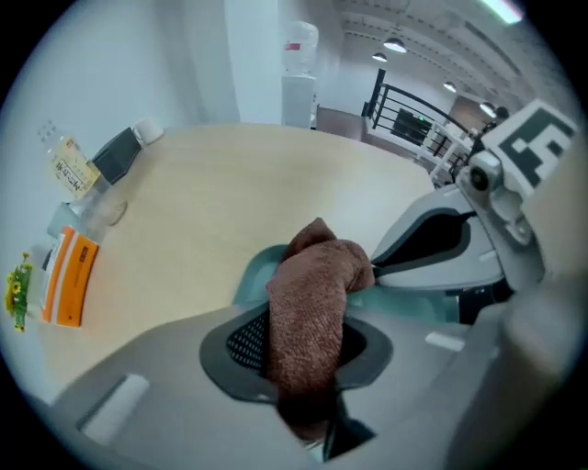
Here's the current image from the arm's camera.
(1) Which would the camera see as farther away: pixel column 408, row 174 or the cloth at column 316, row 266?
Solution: pixel column 408, row 174
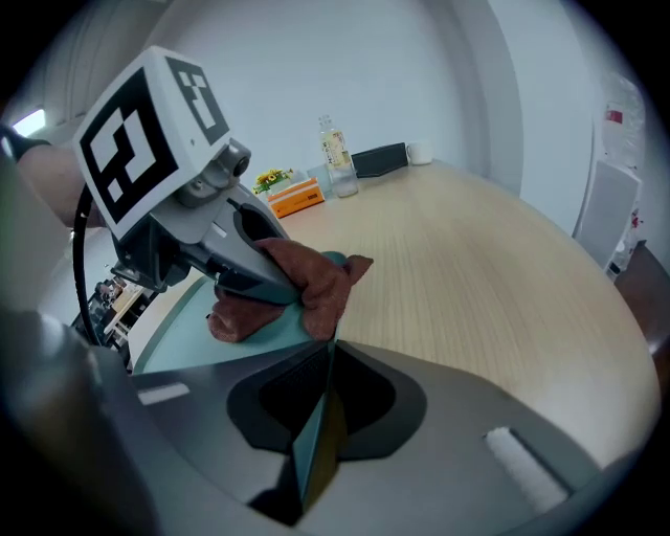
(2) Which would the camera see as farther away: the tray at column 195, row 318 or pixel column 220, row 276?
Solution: tray at column 195, row 318
